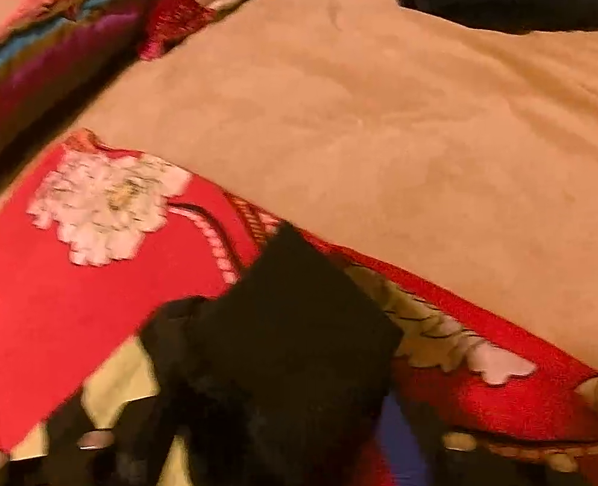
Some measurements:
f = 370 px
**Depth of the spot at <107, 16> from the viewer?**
46.4cm

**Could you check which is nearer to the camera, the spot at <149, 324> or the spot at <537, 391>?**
the spot at <537, 391>

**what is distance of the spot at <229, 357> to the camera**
10.3cm

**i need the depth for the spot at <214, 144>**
25.9cm

